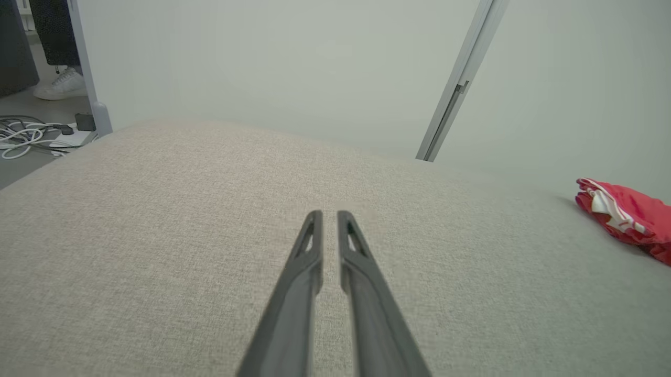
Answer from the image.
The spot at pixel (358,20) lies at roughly 62.5 centimetres from the camera.
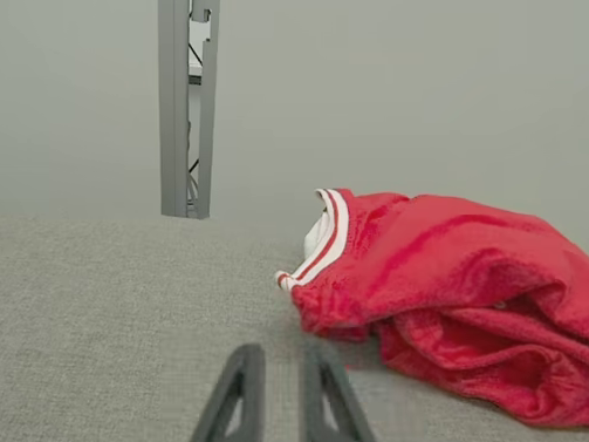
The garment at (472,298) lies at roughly 29.3 centimetres from the camera.
